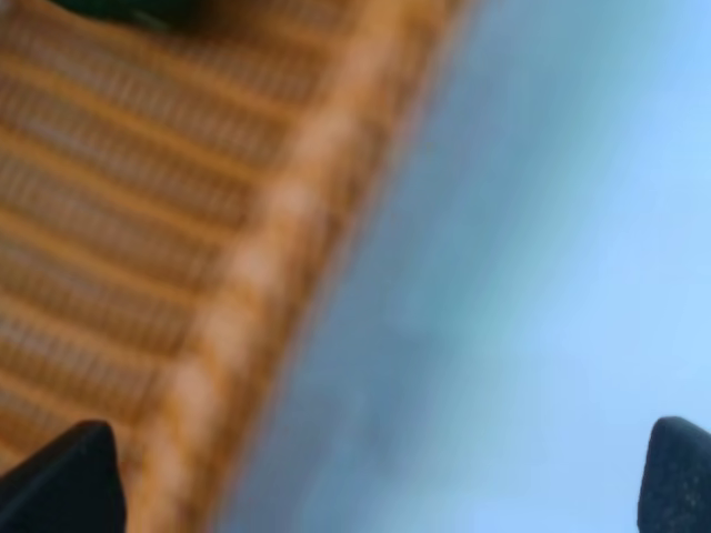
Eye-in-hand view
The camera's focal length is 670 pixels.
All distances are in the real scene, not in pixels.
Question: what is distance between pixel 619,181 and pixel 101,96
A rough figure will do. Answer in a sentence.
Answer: A straight line from pixel 619,181 to pixel 101,96 would be 18cm long.

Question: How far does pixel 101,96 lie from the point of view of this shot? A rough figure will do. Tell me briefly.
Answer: Pixel 101,96 sits 23cm from the camera.

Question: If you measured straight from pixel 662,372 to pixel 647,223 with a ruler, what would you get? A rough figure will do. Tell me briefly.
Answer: Pixel 662,372 and pixel 647,223 sit about 5cm from each other.

